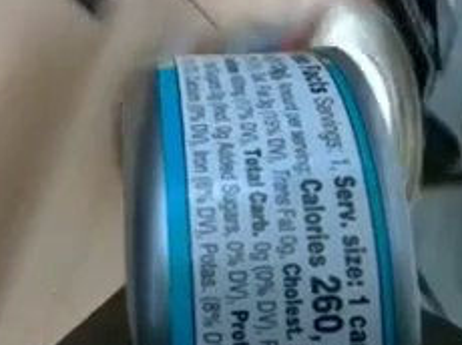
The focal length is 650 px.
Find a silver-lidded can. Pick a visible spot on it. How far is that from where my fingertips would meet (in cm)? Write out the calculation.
Where the fingertips would meet: pixel (244, 319), depth: about 10.9 cm
Silver-lidded can: pixel (272, 269), depth: about 7.7 cm
Forward = object depth - fingertip depth = 7.7 - 10.9 = -3.2 cm
Right of the fingertips: about 0.0 cm
Down from the fingertips: about -1.1 cm
Straight-line distance = sqrt(forward^2 + right^2 + down^2) = sqrt((-3.2)^2 + 0.0^2 + (-1.1)^2) = 3.4 cm
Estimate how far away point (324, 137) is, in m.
0.085
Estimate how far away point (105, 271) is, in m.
0.243
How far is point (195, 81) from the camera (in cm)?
9.1
